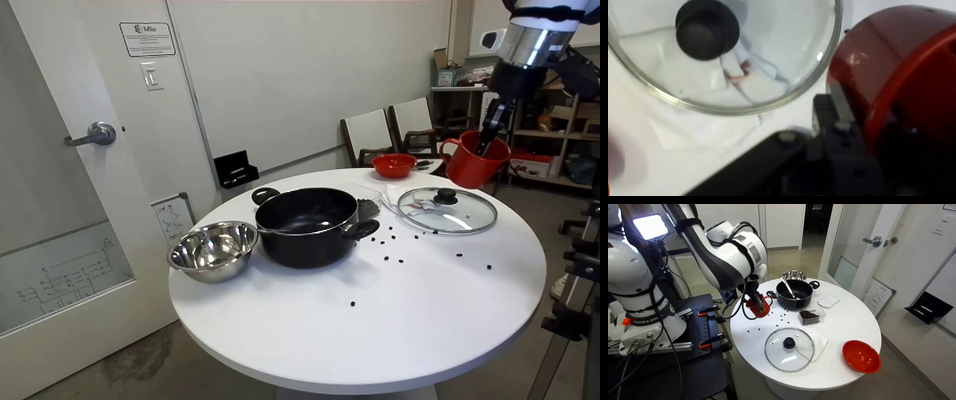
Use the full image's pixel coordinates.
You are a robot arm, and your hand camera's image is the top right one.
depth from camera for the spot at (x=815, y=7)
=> 368 millimeters
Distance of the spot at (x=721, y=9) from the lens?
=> 345 millimeters
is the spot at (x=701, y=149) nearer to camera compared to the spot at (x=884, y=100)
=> nope
